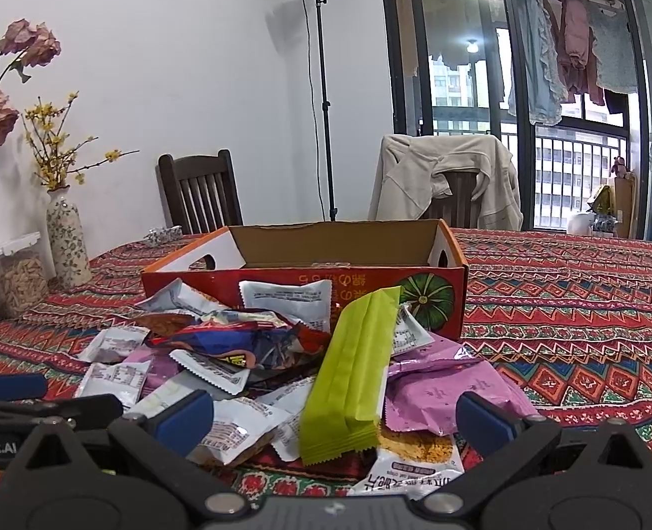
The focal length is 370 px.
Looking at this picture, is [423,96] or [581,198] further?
[581,198]

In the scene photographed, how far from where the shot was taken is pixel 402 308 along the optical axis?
280 mm

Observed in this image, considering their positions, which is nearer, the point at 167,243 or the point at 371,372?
the point at 371,372

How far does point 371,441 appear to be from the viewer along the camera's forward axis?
0.178 metres

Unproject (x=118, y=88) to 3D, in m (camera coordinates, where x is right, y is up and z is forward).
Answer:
(-0.562, 0.497, 0.823)

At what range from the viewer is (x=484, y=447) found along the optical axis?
0.091 meters

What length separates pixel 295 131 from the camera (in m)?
2.005

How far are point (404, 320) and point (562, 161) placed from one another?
392.6 cm

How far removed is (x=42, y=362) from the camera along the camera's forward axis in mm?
318

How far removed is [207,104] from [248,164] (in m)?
0.384

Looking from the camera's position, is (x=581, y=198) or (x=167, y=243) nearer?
(x=167, y=243)

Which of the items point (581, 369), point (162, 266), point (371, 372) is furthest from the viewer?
point (162, 266)

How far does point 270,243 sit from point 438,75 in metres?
1.922

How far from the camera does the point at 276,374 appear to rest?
0.253 m

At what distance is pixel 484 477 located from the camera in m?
0.057

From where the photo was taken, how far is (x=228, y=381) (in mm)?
242

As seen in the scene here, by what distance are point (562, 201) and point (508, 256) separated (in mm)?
3529

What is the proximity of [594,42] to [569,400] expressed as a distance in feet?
10.482

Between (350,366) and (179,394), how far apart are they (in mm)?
124

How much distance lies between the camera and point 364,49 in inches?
71.74

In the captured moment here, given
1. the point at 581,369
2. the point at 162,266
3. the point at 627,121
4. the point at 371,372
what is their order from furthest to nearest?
the point at 627,121 > the point at 162,266 > the point at 581,369 > the point at 371,372

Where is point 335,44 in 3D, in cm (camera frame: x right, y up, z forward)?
(4.2, 120.7, 177.7)

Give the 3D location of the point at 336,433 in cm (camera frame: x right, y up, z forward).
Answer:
(0.5, -8.8, 18.1)
